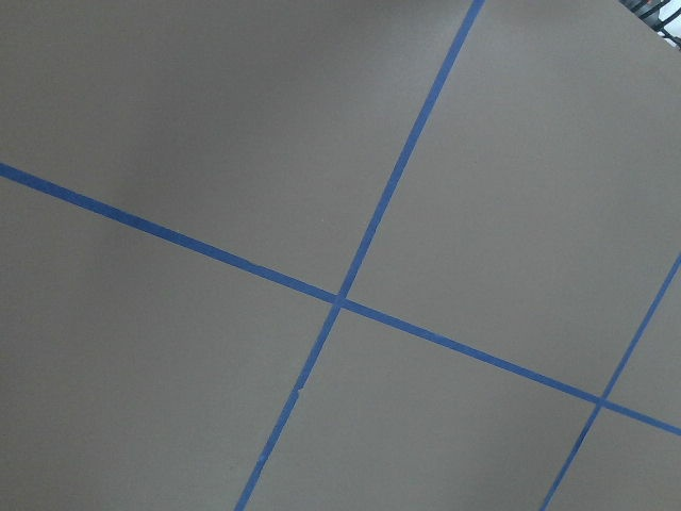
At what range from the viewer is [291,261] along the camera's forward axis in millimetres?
478

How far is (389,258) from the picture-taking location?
50.7 cm

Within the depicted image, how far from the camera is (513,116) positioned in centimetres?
50.8

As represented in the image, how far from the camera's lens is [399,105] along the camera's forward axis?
47.2cm

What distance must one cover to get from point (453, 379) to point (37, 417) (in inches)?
16.52

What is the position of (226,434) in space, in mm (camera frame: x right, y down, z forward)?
(-116, 178, 500)

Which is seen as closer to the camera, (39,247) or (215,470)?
(39,247)

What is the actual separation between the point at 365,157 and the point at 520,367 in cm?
31.8

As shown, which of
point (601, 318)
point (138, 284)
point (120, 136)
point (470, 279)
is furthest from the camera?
point (601, 318)

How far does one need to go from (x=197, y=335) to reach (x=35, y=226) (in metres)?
0.165

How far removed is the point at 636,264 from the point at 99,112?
605mm

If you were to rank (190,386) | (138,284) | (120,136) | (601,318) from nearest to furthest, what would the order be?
(120,136), (138,284), (190,386), (601,318)

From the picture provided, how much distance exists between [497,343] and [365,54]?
1.134 ft

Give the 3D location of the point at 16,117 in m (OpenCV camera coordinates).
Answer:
(-0.254, -0.110, 0.386)

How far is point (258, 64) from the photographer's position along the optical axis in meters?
0.428

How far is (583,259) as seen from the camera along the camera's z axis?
1.894 feet

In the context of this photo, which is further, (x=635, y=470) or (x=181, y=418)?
(x=635, y=470)

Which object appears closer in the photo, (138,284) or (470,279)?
(138,284)

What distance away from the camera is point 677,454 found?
70.8 centimetres

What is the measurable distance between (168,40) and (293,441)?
0.400 m

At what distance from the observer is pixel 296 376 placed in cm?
50.7

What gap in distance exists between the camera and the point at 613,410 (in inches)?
25.59

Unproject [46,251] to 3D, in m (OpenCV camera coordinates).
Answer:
(-0.247, -0.006, 0.414)
